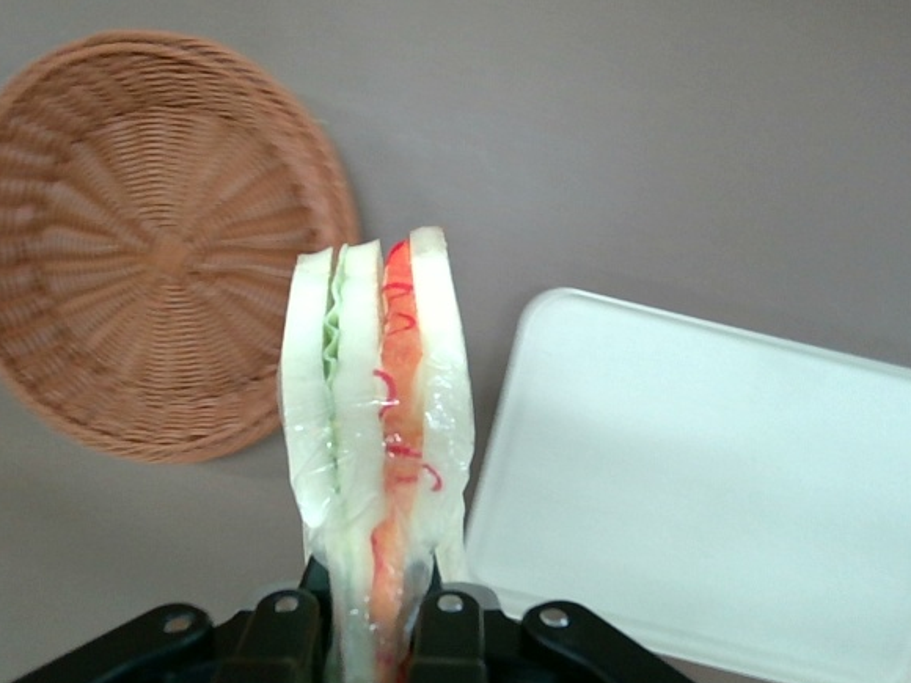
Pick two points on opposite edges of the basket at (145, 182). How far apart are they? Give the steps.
True span ≈ 29.1 cm
Edges: (59, 430), (223, 47)
Apparent span = √((223 - 59)² + (430 - 47)²) = 417 px
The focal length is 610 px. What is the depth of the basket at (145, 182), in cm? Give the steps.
Depth = focal length × true span / apparent span = 610 × 29.1 / 417 = 42.6 cm
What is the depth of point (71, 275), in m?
0.47
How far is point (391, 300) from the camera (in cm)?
15.4
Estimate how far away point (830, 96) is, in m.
0.43
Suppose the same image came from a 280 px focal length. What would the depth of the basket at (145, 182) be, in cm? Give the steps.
Depth = focal length × true span / apparent span = 280 × 29.1 / 417 = 19.5 cm
